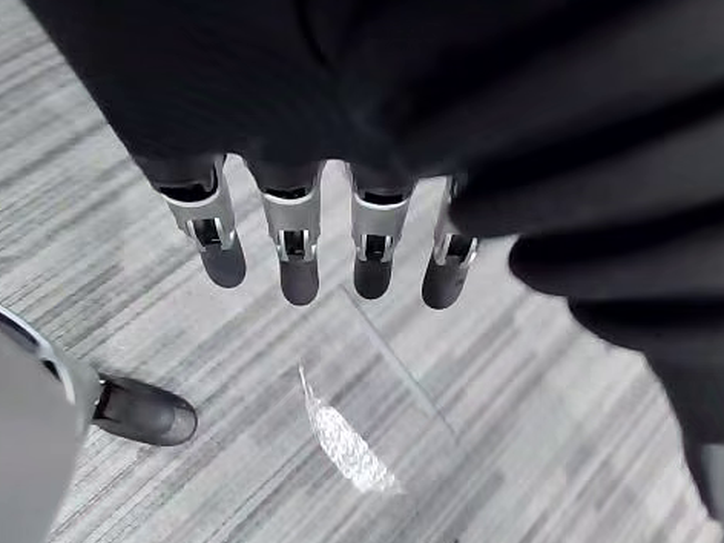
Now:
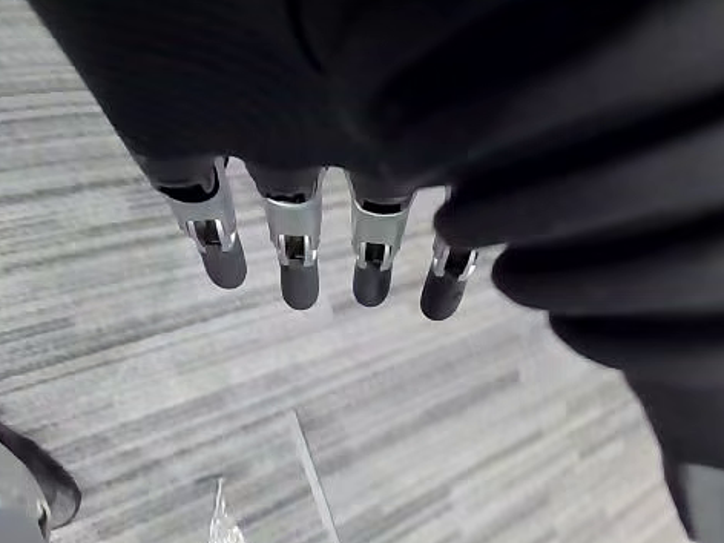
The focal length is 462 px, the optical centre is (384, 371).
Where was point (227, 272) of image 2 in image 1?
on the gripper
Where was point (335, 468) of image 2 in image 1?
[397, 329]
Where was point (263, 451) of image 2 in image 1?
[327, 333]
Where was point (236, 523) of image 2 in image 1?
[328, 403]
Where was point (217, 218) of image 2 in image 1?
on the gripper
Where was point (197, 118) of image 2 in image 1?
on the gripper
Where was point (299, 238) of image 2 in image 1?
on the gripper
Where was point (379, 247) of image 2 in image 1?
on the gripper
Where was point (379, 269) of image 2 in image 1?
on the gripper
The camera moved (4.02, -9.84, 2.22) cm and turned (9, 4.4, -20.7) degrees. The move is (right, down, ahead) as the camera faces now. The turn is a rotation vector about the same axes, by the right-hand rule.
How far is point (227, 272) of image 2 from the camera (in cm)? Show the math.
Same point in image 1: it moves with the camera, so can't triangulate
Estimated depth ≈ 16.5 cm
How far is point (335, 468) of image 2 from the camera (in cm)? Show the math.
Same point in image 1: (397, 329)
Lens distortion: small
Corrected for the turn = (397, 329) rotated by (-9, -4.4, 20.7) degrees = (363, 401)
Disparity in y = 401 - 468 = -67 px
Pixels from centre = 401 - 371 = 30 px
Depth = (focal length × move down - pixels from centre × move ahead) / disparity = (462 × (-9.84) - 30 × 2.22) / (-67) = (-4546.08 - 66.6) / (-67) = -4612.68 / (-67) = 68.8 cm
